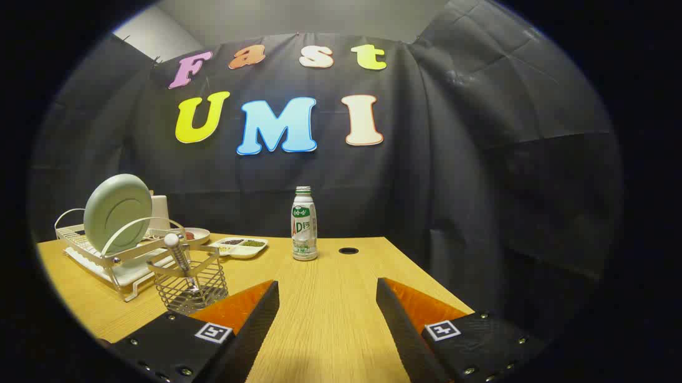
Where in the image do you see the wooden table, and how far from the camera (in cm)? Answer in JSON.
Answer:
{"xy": [325, 319], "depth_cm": 20.8}

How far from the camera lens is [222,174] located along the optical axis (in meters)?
0.770

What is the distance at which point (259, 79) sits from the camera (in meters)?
0.808

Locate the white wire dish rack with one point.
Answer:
(89, 253)

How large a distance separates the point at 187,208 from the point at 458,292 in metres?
1.194

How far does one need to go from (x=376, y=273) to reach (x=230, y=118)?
3.005 feet

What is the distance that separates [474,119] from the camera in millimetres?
611

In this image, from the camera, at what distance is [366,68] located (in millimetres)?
873

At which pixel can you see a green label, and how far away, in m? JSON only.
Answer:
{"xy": [305, 224], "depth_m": 0.451}

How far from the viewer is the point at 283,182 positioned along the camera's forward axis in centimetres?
80.3

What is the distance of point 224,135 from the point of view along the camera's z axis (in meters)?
0.777

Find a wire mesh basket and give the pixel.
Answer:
(192, 286)

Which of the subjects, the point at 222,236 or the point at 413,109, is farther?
the point at 413,109

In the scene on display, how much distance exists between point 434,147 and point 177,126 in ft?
4.036

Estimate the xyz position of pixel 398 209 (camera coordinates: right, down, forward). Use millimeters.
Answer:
(239, 84, 827)

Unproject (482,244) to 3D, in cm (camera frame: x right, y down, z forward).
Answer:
(47.8, 19.4, 54.4)

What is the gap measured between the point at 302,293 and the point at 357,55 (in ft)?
3.987

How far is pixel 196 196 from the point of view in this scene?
746 millimetres

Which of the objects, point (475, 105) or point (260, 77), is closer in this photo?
point (475, 105)

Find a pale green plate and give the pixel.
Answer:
(116, 213)

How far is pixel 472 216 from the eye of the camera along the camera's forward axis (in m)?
0.601

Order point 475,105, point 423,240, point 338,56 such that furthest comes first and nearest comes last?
point 338,56
point 423,240
point 475,105

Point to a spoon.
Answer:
[181, 258]
